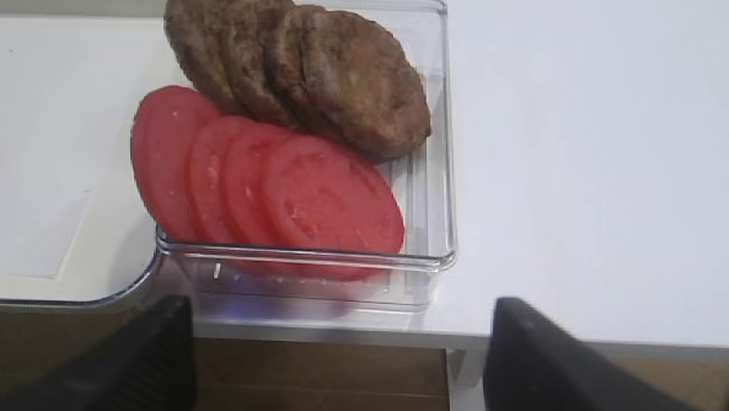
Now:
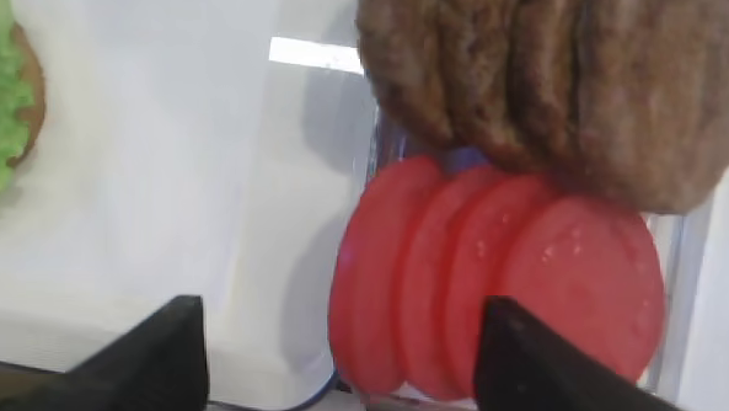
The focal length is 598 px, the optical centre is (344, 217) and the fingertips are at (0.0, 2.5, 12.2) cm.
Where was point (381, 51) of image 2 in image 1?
[177, 25]
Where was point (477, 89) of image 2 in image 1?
[241, 58]
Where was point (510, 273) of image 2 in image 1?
[274, 169]
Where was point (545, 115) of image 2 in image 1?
[283, 71]
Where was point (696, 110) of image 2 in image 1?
[387, 95]
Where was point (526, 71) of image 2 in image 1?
[271, 53]
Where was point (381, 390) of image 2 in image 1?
[184, 238]
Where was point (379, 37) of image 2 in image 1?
[176, 19]
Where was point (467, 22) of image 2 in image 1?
[232, 26]
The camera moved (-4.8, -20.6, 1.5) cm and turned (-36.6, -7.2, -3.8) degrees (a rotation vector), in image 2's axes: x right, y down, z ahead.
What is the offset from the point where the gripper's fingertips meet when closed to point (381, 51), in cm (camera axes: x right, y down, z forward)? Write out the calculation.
Match in image 1: (177, 25)
Lens distortion: small
With the camera's turn undone = (177, 25) rotated by (36.6, 7.2, 3.8) degrees = (219, -613)
Parallax in y = -613 - 51 = -664 px
Pixels from centre = -613 - 217 = -830 px
Depth = (focal length · move down - pixels from centre · move ahead) / parallax = (598 · (-20.6) - (-830) · 1.5) / (-664) = (-12318.8 - (-1245)) / (-664) = -11073.8 / (-664) = 16.7 cm
Right of the camera = (x - centre x) · depth / focal length = (381 - 344) · 16.7 / 598 = 1.0 cm
Down from the camera = (y - centre y) · depth / focal length = (51 - 217) · 16.7 / 598 = -4.6 cm
From the fingertips = (right, down, depth) - fingertips = (1.0, -4.6, 16.7) - (0.0, 2.5, 12.2) = (1.0, -7.1, 4.5) cm
Between the fingers? no
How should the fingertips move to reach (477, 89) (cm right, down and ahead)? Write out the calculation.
Match in image 1: (241, 58)
Lens distortion: small
With the camera's turn undone = (241, 58) rotated by (36.6, 7.2, 3.8) degrees = (319, -534)
Parallax in y = -534 - 89 = -623 px
Pixels from centre = -534 - 217 = -751 px
Depth = (focal length · move down - pixels from centre · move ahead) / parallax = (598 · (-20.6) - (-751) · 1.5) / (-623) = (-12318.8 - (-1126.5)) / (-623) = -11192.3 / (-623) = 18.0 cm
Right of the camera = (x - centre x) · depth / focal length = (477 - 344) · 18.0 / 598 = 4.0 cm
Down from the camera = (y - centre y) · depth / focal length = (89 - 217) · 18.0 / 598 = -3.9 cm
From the fingertips = (right, down, depth) - fingertips = (4.0, -3.9, 18.0) - (0.0, 2.5, 12.2) = (4.0, -6.4, 5.8) cm
Between the fingers? no
